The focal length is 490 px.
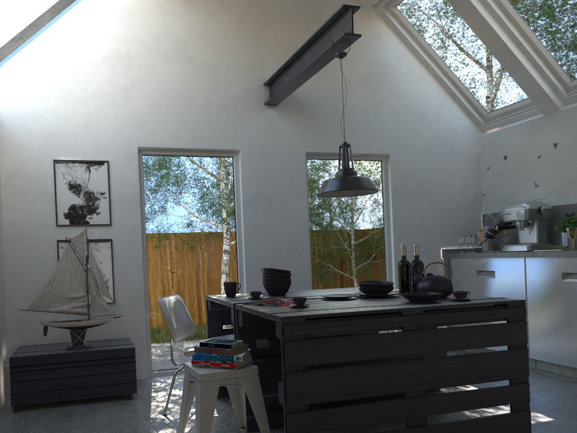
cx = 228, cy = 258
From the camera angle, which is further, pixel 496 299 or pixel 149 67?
pixel 149 67

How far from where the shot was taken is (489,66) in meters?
4.96

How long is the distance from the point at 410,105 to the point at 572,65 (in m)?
1.45

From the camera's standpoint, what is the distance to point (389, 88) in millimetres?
5253

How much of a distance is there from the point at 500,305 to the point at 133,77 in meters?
3.51

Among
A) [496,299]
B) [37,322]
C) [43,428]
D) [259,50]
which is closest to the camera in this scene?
[496,299]

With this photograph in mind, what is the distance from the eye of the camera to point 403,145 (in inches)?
208

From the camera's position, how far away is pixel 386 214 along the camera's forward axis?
17.4ft

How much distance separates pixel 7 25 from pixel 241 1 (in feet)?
7.88

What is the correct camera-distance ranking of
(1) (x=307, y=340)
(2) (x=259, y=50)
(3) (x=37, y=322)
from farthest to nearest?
1. (2) (x=259, y=50)
2. (3) (x=37, y=322)
3. (1) (x=307, y=340)

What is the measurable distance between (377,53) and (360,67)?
10.3 inches

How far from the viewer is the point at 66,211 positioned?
171 inches

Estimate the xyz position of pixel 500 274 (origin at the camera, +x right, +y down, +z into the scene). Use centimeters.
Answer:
(259, 15, 469)

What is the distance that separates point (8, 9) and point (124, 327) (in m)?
2.62

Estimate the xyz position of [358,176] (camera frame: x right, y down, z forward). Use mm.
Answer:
(907, -562, 3387)

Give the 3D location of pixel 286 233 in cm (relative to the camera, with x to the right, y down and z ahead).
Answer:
(59, -25, 492)

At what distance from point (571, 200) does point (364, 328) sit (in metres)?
3.33

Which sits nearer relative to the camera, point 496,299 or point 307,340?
point 307,340

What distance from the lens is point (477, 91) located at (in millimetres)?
5312

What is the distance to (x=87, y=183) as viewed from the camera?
4384 millimetres

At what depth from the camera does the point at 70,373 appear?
12.3 feet

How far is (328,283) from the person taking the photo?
5121mm
